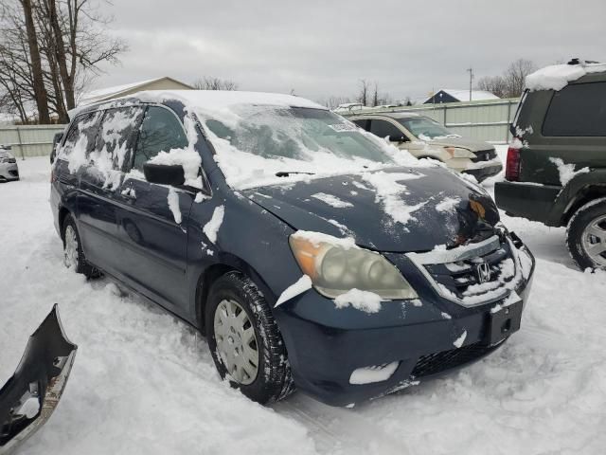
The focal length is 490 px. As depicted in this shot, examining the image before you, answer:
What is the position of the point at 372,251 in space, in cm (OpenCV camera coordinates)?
(33, 12, 237)

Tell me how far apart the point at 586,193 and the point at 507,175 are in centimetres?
75

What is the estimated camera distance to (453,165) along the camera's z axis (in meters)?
9.49

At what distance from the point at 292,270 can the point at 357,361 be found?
1.66ft

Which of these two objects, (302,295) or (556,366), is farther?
(556,366)

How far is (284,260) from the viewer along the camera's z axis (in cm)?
236

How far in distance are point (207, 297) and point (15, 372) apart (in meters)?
1.03

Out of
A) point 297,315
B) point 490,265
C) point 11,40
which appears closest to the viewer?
point 297,315

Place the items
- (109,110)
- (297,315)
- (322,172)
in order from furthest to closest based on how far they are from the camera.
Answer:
(109,110), (322,172), (297,315)

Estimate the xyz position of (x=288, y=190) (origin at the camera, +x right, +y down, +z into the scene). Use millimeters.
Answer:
(-83, -211, 2795)

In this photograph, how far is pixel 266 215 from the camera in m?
2.55

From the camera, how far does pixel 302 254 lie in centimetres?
233

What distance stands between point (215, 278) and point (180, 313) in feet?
1.68

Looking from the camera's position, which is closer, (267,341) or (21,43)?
(267,341)

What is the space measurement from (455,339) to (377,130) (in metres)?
8.48

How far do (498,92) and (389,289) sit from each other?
80.3 metres

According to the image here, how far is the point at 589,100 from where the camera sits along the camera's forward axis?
15.2ft

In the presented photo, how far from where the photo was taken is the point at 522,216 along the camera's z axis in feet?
16.6

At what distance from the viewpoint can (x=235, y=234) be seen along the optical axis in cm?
261

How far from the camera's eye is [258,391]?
8.41ft

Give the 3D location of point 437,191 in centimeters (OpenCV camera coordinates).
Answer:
(82, -22, 300)

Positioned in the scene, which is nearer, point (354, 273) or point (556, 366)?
point (354, 273)

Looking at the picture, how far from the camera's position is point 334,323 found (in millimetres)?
2174
